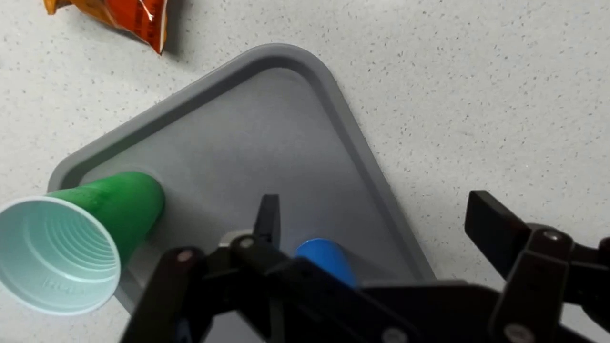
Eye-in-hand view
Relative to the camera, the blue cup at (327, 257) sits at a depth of 32 cm.
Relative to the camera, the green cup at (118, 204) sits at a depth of 26 cm.
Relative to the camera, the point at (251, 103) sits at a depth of 32 cm.
